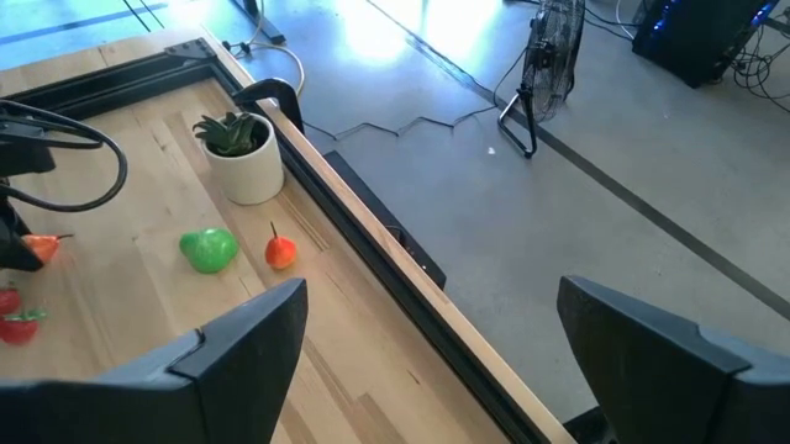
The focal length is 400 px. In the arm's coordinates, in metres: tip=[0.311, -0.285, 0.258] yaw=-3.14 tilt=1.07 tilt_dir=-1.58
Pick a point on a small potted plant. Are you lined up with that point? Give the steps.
Small potted plant: pixel (237, 137)
Going straight down, the gripper lands: below the image
Offset right in the image ≈ -0.183 m
Offset up in the image ≈ 0.284 m
Image right, in the arm's axes = (cos(yaw), sin(yaw)) = (cos(-3.14), sin(-3.14)) = (-1.000, -0.002)
Image up, in the arm's axes = (-sin(yaw), cos(yaw)) = (0.002, -1.000)
Move = offset right · image right + offset up · image up = -0.183 · (-1.000, -0.002) + 0.284 · (0.002, -1.000) = (0.184, -0.284) m
New position = tip + move = (0.311, -0.285) + (0.184, -0.284) = (0.495, -0.569) m
Length of the move = √(0.184² + (-0.284)²) = 0.338 m
Lined up (within 0.02 m)? 0.338 ≥ 0.02, so no
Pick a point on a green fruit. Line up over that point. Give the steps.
Green fruit: pixel (210, 246)
Going straight down, the gripper lands: below the image
Offset right in the image ≈ -0.201 m
Offset up in the image ≈ 0.186 m
Image right, in the arm's axes = (cos(yaw), sin(yaw)) = (cos(-3.14), sin(-3.14)) = (-1.000, -0.002)
Image up, in the arm's axes = (-sin(yaw), cos(yaw)) = (0.002, -1.000)
Move = offset right · image right + offset up · image up = -0.201 · (-1.000, -0.002) + 0.186 · (0.002, -1.000) = (0.201, -0.186) m
New position = tip + move = (0.311, -0.285) + (0.201, -0.186) = (0.512, -0.471) m
Length of the move = √(0.201² + (-0.186)²) = 0.274 m
Lined up to begin with (within 0.02 m)? 0.274 ≥ 0.02, so no
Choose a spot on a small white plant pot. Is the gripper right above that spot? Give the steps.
Small white plant pot: pixel (248, 174)
Going straight down, the gripper lands: below the image
Offset right in the image ≈ -0.172 m
Offset up in the image ≈ 0.258 m
Image right, in the arm's axes = (cos(yaw), sin(yaw)) = (cos(-3.14), sin(-3.14)) = (-1.000, -0.002)
Image up, in the arm's axes = (-sin(yaw), cos(yaw)) = (0.002, -1.000)
Move = offset right · image right + offset up · image up = -0.172 · (-1.000, -0.002) + 0.258 · (0.002, -1.000) = (0.173, -0.258) m
New position = tip + move = (0.311, -0.285) + (0.173, -0.258) = (0.484, -0.543) m
Length of the move = √(0.173² + (-0.258)²) = 0.311 m
Lined up (within 0.02 m)? 0.311 ≥ 0.02, so no
